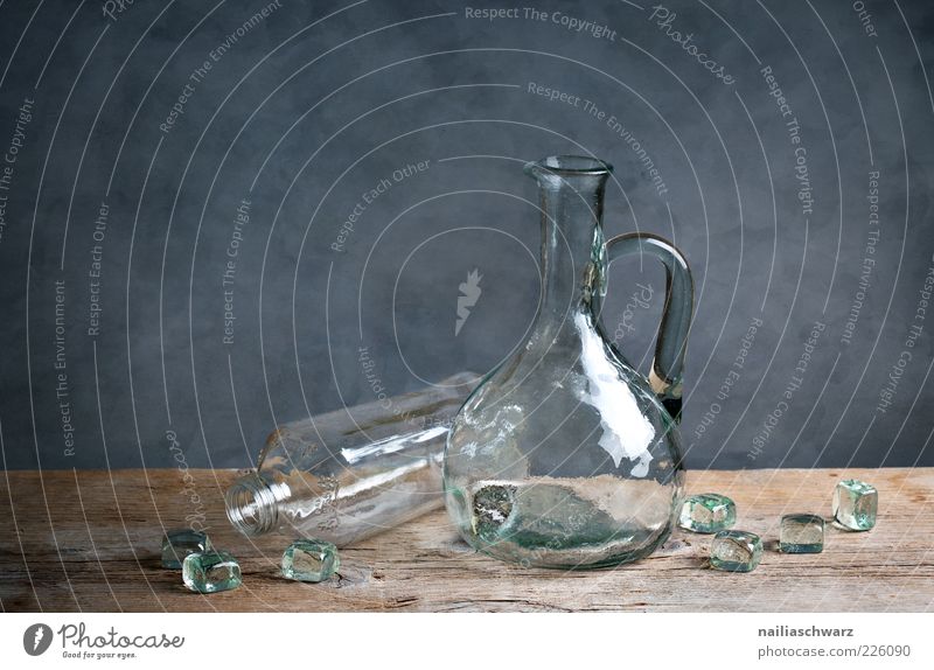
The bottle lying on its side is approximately 2.7 inches in width.
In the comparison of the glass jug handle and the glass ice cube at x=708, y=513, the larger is the glass jug handle.
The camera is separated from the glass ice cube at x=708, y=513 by 35.6 inches.
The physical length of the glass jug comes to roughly 7.8 inches.
